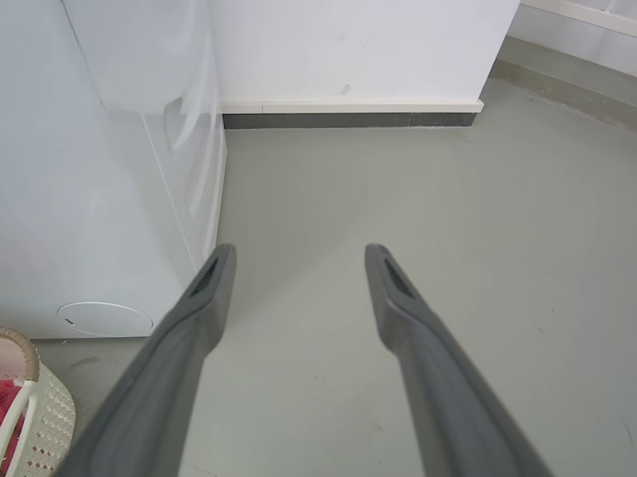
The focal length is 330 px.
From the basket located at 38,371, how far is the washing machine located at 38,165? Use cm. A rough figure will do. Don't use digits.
twenty-three centimetres
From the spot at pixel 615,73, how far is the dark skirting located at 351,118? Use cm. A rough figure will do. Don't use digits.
one hundred two centimetres
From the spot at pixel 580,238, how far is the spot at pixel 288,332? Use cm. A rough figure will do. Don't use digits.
sixty-three centimetres
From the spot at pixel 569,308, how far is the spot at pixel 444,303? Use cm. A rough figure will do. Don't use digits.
twenty-two centimetres
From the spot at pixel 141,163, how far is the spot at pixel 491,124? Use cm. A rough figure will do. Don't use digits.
ninety-nine centimetres
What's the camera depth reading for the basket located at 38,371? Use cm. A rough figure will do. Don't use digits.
thirty-one centimetres
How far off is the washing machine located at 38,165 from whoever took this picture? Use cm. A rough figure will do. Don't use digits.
twenty-two centimetres
